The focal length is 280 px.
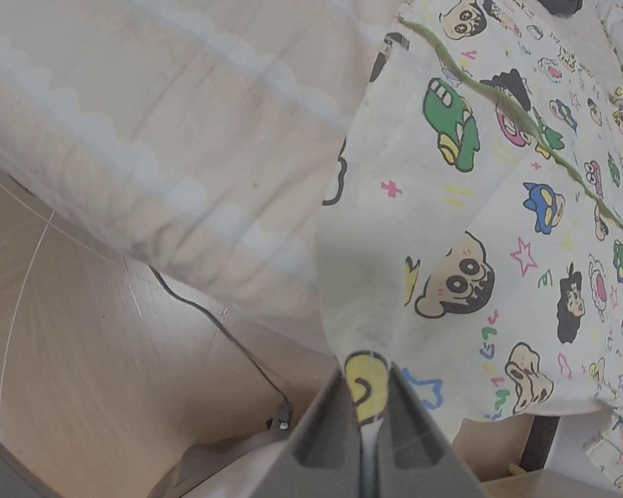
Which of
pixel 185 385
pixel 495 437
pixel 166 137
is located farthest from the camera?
pixel 495 437

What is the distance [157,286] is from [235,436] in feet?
1.048

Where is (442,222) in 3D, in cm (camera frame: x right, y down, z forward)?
(6.5, -1.2, 12.7)

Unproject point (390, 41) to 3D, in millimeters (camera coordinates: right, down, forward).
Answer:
(45, -131, 141)

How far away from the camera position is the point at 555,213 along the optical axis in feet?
0.488

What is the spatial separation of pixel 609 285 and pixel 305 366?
20.87 inches

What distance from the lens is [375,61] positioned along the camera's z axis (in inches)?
5.68

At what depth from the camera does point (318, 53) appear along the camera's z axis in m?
0.136

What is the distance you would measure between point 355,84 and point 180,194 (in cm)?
11.1

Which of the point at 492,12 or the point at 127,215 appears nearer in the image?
the point at 127,215

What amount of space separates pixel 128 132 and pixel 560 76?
41.4 centimetres

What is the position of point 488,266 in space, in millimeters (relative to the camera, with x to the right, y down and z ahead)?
(92, 11, 128)

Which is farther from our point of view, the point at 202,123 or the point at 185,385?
the point at 185,385

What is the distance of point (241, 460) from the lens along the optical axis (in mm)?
306

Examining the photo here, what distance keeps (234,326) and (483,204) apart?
20.29 inches

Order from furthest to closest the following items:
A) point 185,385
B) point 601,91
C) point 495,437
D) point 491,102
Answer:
point 495,437 → point 185,385 → point 601,91 → point 491,102

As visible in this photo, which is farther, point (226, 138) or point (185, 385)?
point (185, 385)

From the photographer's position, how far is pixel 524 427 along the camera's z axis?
0.663m

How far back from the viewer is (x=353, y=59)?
0.465ft

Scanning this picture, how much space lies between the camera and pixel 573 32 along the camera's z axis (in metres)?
0.275

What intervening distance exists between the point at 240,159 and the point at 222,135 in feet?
0.048

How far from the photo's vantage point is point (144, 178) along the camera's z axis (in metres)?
0.121

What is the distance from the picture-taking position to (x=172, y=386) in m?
0.488
